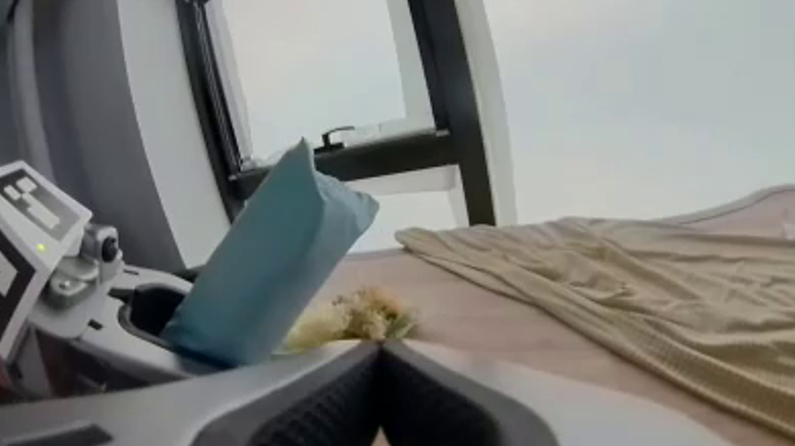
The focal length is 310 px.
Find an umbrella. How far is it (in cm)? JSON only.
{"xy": [270, 263], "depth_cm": 14.6}
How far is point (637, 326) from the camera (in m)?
0.248
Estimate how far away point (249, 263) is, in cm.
14.7
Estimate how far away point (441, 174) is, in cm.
92.5
